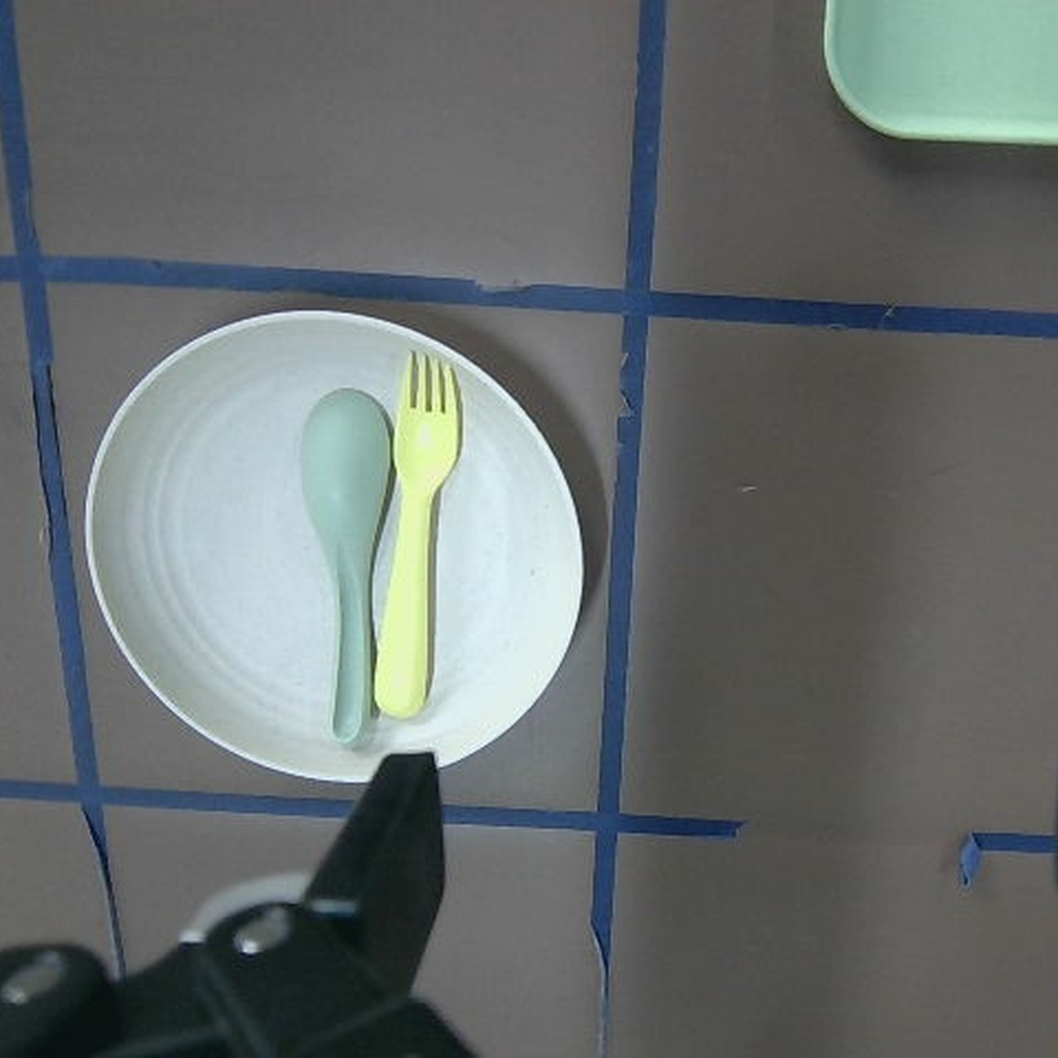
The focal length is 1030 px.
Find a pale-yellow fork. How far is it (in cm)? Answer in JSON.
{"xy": [413, 554], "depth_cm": 43.0}
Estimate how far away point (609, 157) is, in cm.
39.2
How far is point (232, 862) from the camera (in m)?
0.486
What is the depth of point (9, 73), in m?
0.383
